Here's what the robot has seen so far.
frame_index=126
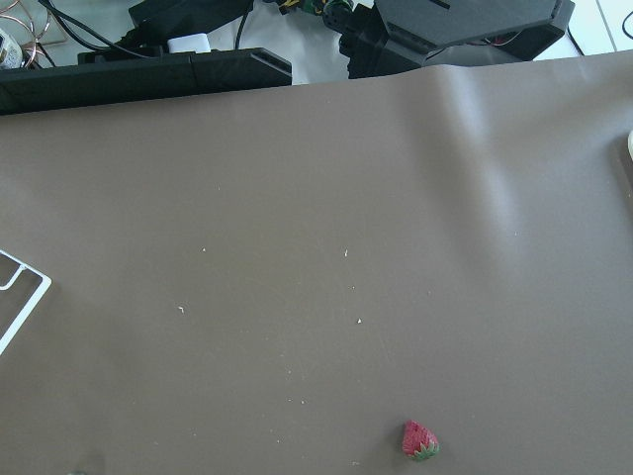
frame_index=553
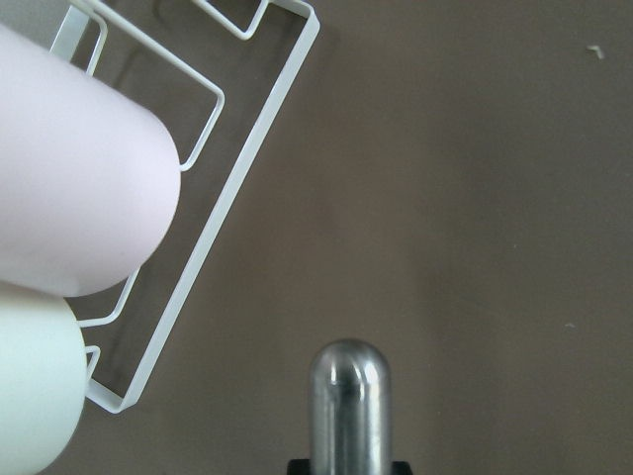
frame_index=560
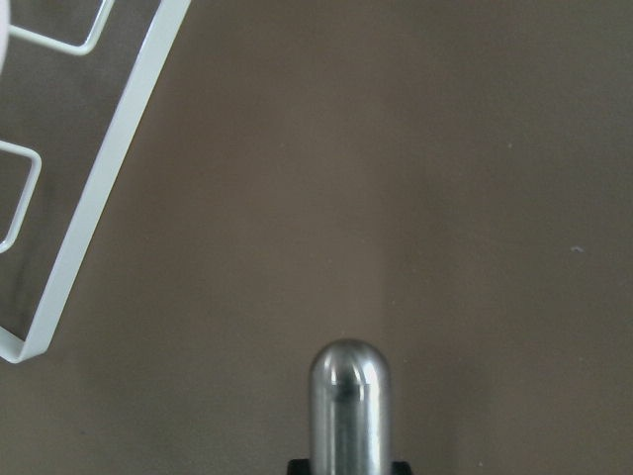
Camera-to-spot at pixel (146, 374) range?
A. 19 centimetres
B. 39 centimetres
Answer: A
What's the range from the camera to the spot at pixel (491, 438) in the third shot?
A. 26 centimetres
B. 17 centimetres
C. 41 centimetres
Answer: B
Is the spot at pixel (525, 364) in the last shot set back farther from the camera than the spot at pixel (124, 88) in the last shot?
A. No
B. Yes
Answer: A
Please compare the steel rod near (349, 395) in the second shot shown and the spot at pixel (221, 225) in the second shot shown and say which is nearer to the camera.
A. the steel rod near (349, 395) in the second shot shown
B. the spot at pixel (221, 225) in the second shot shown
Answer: A
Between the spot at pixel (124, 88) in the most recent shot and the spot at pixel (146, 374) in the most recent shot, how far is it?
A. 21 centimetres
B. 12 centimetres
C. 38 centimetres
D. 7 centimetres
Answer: B
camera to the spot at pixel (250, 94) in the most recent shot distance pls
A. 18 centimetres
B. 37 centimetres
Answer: A
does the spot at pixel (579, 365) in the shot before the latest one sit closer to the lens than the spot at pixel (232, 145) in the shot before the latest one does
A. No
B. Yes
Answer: B
